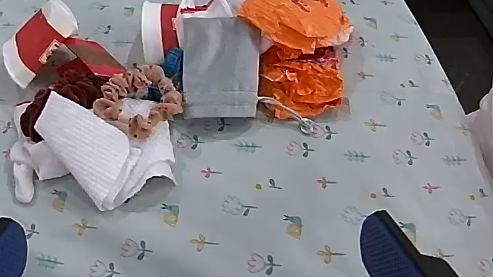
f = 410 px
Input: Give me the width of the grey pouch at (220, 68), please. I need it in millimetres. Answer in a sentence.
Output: The grey pouch at (220, 68) has a width of 69 mm.
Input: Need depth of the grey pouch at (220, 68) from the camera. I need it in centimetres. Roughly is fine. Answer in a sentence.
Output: The depth of the grey pouch at (220, 68) is 37 cm.
